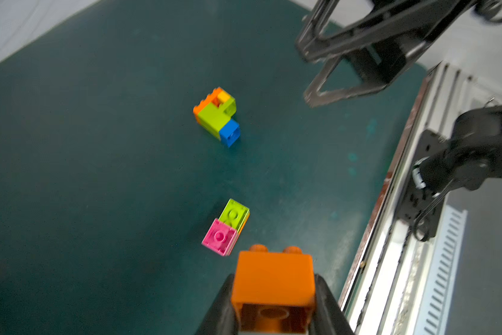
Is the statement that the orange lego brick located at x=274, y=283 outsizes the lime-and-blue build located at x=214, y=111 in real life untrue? yes
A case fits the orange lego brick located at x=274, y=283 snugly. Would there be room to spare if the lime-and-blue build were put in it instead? no
